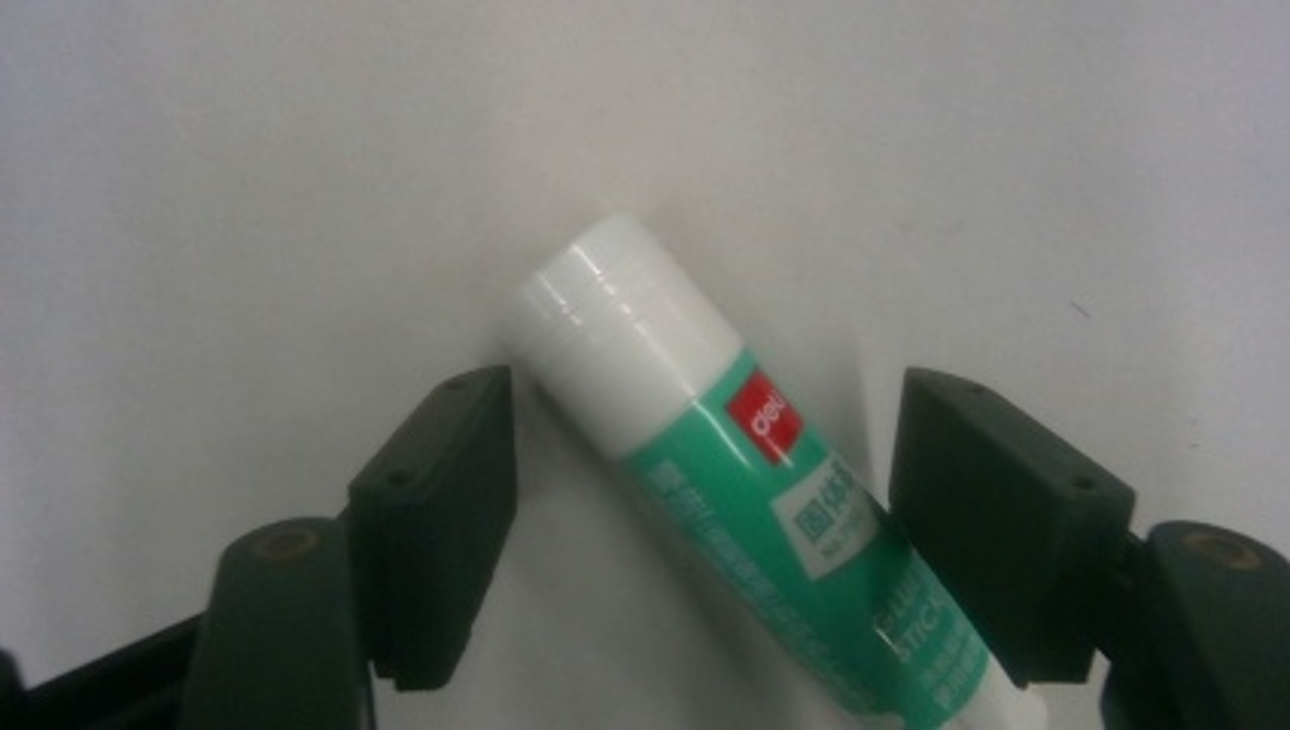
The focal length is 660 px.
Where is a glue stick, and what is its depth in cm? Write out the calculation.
Position in the image: (625, 342)
Endpoints: (716, 567), (837, 455)
Apparent span = √((837 - 716)² + (567 - 455)²) = 165 px
True span ≈ 2.3 cm
Depth = focal length × true span / apparent span = 660 × 2.3 / 165 = 9.2 cm
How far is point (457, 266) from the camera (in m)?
0.106
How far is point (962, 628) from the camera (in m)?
0.092
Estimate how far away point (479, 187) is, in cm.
10.7
